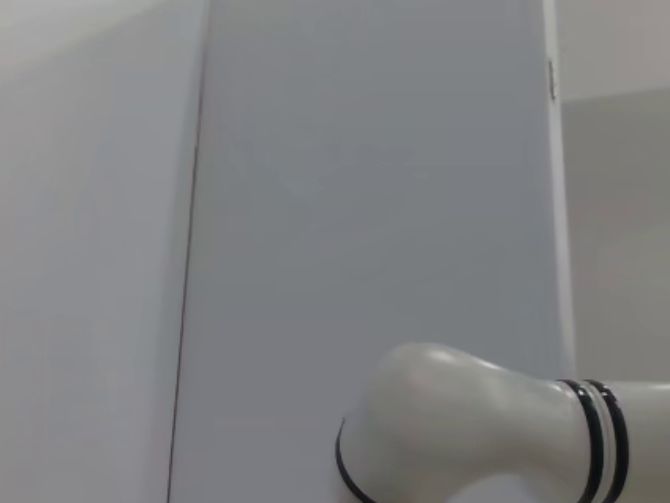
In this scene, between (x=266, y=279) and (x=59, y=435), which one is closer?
(x=59, y=435)

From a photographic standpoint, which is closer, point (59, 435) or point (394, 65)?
point (59, 435)

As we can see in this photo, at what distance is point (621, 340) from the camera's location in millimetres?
1799

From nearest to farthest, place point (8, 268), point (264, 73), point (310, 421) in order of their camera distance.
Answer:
point (8, 268), point (310, 421), point (264, 73)

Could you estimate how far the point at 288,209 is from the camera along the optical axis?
99.7 cm

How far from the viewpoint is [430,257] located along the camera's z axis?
0.915 m

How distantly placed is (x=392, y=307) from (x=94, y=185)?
0.296 metres

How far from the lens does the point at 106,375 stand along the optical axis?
2.744 feet

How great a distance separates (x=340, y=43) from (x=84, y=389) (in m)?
0.485

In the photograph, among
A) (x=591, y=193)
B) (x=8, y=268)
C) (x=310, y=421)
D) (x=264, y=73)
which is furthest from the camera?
(x=591, y=193)

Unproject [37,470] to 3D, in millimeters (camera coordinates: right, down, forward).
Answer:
(-229, 168, 729)

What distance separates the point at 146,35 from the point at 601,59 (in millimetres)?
1321

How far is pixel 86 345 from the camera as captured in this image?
0.813 meters

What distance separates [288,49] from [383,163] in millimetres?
203

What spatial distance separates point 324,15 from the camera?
1.092 meters

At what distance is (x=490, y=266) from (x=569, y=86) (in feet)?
4.212

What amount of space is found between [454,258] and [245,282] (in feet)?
0.709

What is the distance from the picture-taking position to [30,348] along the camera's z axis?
74.1 cm

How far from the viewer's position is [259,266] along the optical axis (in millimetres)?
978

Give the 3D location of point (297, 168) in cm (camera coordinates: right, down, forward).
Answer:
(-3.9, -8.7, 101.5)

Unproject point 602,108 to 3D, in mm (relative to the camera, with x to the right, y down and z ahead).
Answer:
(548, -292, 2021)

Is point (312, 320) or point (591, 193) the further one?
point (591, 193)

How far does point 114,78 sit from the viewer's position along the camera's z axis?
36.34 inches
